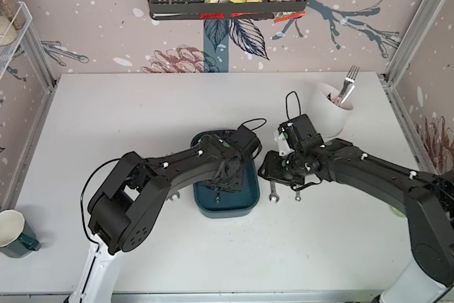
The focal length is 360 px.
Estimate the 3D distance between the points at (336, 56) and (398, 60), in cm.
19.9
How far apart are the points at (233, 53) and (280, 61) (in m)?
0.167
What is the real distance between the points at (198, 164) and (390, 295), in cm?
41.0
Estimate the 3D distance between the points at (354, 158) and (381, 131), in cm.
53.5
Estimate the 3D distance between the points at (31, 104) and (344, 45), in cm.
106.8
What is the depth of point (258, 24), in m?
1.148
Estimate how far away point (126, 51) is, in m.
1.212
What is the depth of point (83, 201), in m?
0.477
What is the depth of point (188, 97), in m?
1.258
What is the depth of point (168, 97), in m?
1.248
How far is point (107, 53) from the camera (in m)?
1.216
